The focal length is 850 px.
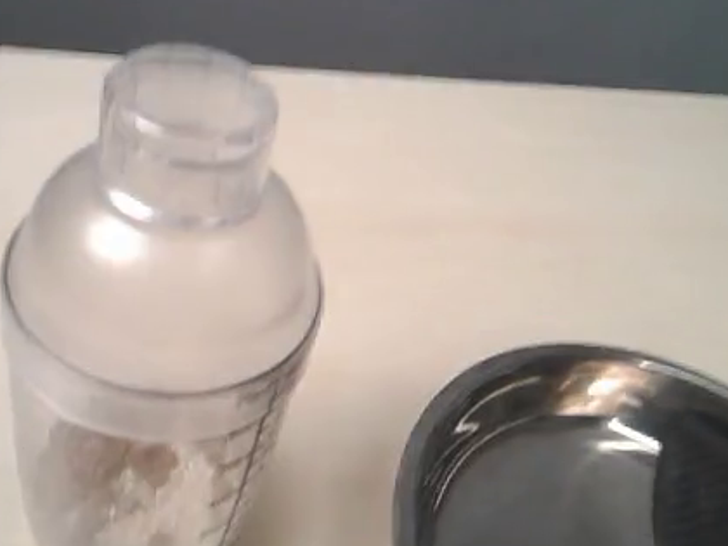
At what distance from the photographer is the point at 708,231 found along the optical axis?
1.891ft

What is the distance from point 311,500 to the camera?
0.36 m

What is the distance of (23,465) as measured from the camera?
25.6cm

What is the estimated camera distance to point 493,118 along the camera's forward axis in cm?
61.8

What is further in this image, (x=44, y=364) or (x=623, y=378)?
(x=623, y=378)

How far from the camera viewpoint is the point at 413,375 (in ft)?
1.40

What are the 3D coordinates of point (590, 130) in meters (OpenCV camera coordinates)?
(0.165, -0.104, 0.637)

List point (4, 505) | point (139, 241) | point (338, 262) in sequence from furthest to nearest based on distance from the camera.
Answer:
point (338, 262) → point (4, 505) → point (139, 241)

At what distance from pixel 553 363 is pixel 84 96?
328 millimetres

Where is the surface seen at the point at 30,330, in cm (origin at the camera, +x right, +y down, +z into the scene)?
(-8.0, 1.4, 20.0)

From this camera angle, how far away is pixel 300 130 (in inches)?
21.78

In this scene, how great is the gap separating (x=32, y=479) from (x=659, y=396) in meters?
0.29

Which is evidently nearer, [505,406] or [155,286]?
[155,286]

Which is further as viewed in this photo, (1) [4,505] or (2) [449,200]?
(2) [449,200]

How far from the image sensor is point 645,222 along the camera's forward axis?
1.861 feet

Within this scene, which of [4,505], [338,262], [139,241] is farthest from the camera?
[338,262]

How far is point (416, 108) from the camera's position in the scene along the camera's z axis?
0.60 m

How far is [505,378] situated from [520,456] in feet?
0.12

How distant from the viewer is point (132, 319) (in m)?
0.19

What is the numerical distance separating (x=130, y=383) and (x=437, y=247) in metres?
0.32

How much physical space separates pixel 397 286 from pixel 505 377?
99mm

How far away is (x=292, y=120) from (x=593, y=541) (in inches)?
12.42

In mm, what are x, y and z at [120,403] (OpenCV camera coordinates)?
(-58, 31, 200)
